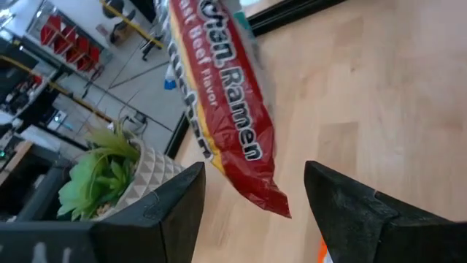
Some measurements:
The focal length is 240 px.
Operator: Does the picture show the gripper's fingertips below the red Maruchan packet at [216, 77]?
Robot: yes
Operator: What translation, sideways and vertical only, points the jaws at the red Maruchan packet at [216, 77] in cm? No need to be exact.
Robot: left 2, up 4
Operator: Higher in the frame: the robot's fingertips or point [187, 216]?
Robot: the robot's fingertips
